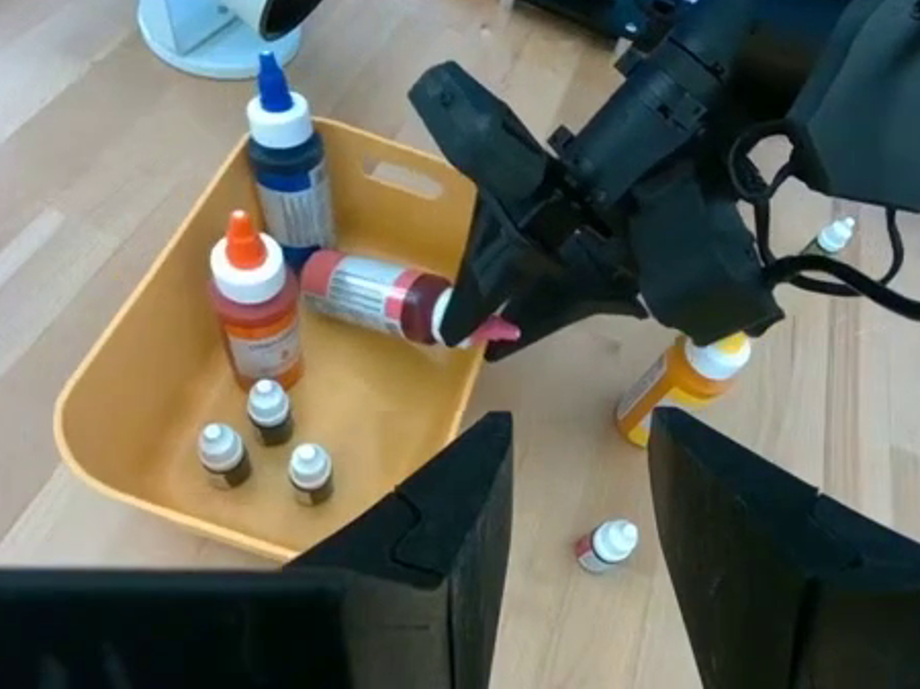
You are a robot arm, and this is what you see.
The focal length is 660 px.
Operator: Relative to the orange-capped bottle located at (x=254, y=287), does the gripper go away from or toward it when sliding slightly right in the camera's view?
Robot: away from
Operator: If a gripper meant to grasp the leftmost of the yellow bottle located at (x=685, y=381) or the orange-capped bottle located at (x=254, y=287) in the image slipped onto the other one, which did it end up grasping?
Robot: the yellow bottle
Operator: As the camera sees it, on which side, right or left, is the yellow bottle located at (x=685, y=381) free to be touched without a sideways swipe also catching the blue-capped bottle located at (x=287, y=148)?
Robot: right
